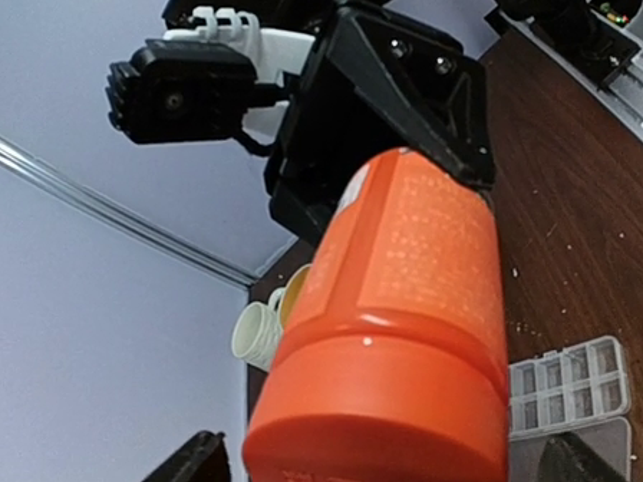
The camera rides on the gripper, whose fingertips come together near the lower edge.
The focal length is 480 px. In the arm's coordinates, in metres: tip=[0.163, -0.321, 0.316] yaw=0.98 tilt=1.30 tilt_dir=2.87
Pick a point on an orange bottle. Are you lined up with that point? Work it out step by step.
Orange bottle: pixel (378, 433)
Where the gripper would land if it went straight down: (385, 462)
Gap right in the picture ≈ 0.019 m
Gap up in the picture ≈ 0.000 m
Picture right, in the arm's axes = (cos(yaw), sin(yaw)) = (cos(0.98), sin(0.98)) = (0.557, 0.830)
Picture up, in the arm's axes = (-sin(yaw), cos(yaw)) = (-0.830, 0.557)
Move = gap right * picture right + gap up * picture up = 0.019 * (0.557, 0.830) + 0.000 * (-0.830, 0.557) = (0.011, 0.016) m
Target = tip + move = (0.163, -0.321) + (0.011, 0.016) = (0.174, -0.305) m
Distance to move = sqrt(0.011^2 + 0.016^2) = 0.019 m
Lined up (within 0.02 m)? 0.019 < 0.02, so yes
